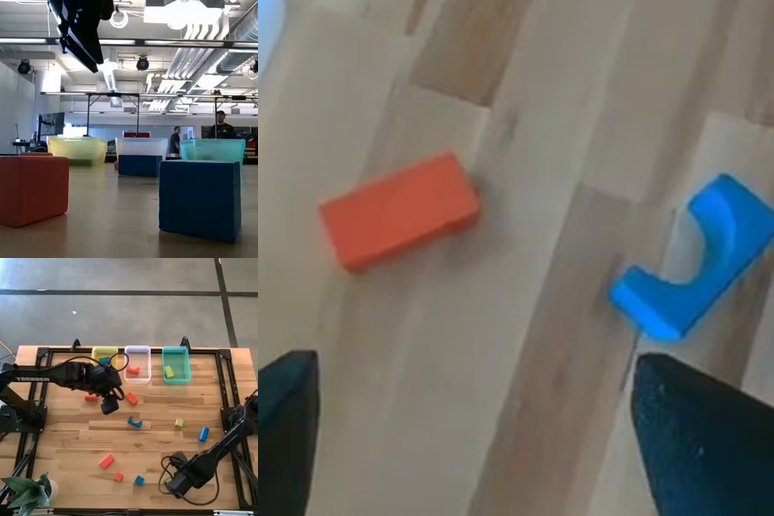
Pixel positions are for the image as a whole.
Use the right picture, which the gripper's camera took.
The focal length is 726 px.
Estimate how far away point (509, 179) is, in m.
0.306
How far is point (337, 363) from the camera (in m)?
0.295
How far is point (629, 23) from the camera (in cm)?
31.7
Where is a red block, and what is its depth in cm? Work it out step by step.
Position in the image: (402, 215)
Opposite edges: (325, 241), (472, 181)
Size in pixels = √((472 − 325)² + (241 − 181)²) = 159 px
Real size ≈ 6.4 cm
Depth = focal length × real size / size in pixels = 726 × 6.4 / 159 = 29.2 cm
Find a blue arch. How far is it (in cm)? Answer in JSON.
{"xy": [721, 276], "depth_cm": 26.7}
